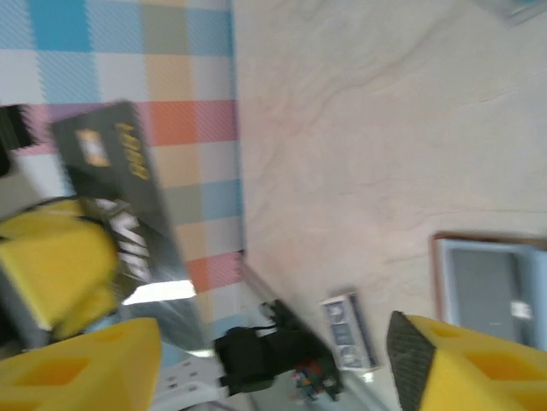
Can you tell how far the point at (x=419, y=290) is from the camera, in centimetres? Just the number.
32.9

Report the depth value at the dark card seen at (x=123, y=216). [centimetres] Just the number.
11.1

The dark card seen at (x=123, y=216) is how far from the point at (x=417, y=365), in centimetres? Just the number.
9.4

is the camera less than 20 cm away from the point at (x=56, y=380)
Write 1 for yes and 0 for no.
1

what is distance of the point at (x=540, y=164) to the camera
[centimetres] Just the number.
22.2

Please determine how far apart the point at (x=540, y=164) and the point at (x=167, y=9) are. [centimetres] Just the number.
66.2

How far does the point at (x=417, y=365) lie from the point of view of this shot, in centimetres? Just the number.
7.7

